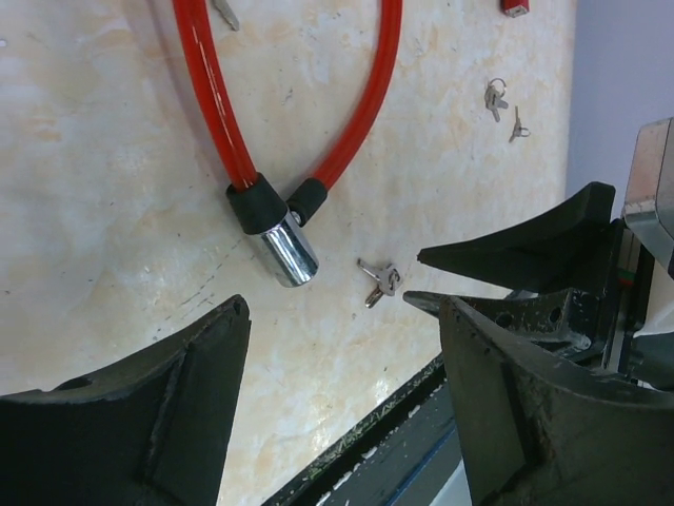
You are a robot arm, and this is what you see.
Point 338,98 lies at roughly 10 inches from the camera.
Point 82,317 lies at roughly 6 inches from the camera.
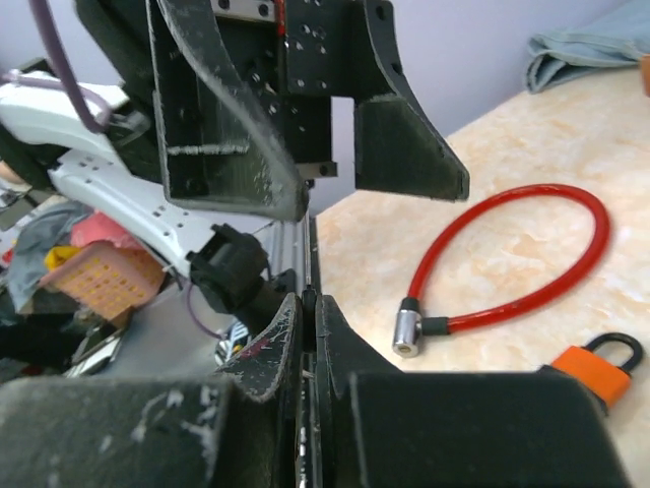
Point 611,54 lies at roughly 21 inches from the camera.
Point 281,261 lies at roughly 27 inches from the camera.
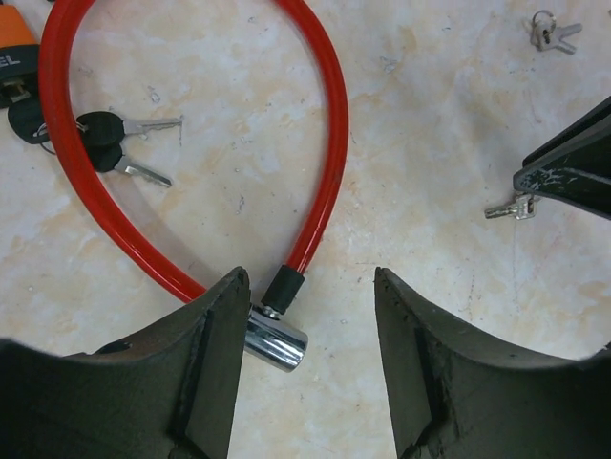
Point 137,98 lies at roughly 9 inches from the camera.
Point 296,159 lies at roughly 9 inches from the camera.
